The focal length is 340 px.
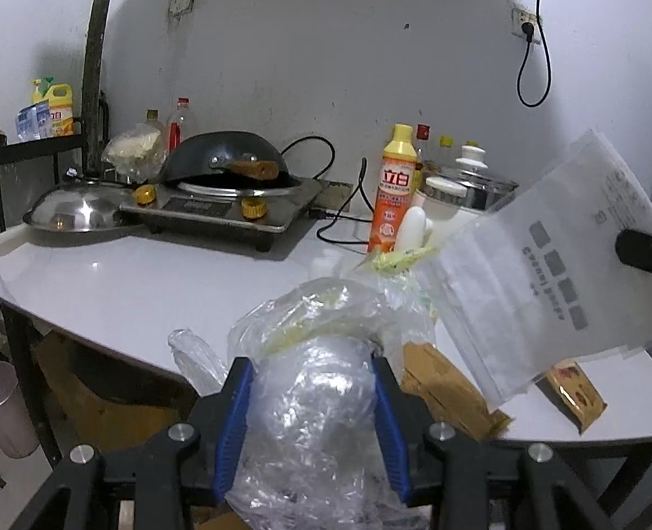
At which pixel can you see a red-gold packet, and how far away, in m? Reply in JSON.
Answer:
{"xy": [573, 387], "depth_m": 0.274}

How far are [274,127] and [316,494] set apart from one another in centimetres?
90.1

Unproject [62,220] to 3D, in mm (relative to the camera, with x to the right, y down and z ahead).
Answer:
(-504, -92, 509)

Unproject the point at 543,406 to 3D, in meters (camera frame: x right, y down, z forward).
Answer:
(0.231, 0.144, 0.281)

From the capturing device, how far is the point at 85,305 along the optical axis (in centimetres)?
34.5

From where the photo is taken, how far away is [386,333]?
0.12 metres

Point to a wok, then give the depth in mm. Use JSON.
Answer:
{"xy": [223, 160], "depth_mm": 618}

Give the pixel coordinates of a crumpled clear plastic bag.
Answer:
(312,399)

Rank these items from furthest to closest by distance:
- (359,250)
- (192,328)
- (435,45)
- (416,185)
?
1. (435,45)
2. (359,250)
3. (416,185)
4. (192,328)

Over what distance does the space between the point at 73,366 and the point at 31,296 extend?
0.18m

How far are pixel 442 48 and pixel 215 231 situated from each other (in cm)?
71.4

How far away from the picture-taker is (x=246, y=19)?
0.76 meters

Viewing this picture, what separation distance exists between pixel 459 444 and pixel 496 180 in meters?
0.46

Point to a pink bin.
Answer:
(0, 407)

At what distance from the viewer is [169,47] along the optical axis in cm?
81.5

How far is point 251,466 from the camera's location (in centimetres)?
9.1

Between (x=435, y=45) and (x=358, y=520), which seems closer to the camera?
(x=358, y=520)

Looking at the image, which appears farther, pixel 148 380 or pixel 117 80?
pixel 117 80

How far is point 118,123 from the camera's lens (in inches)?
36.44

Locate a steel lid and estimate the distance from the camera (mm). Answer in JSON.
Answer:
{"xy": [74, 211], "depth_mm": 528}

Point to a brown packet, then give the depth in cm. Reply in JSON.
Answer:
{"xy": [446, 387], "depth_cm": 27.3}

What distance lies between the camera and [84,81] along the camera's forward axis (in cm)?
78.6

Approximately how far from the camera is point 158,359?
289 millimetres
